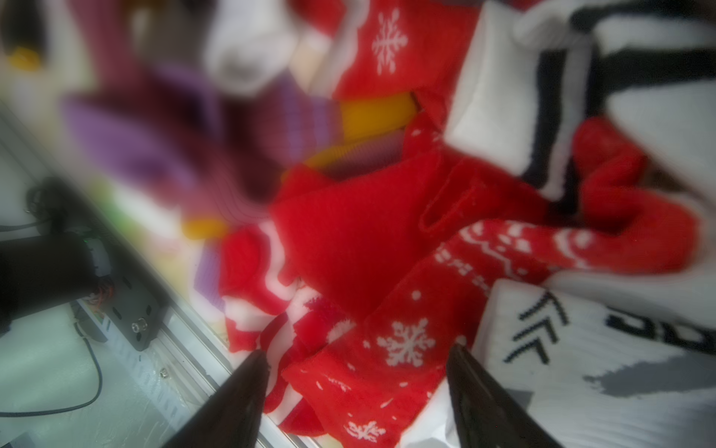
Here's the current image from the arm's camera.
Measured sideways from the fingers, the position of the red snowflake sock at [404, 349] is 19 millimeters to the right.
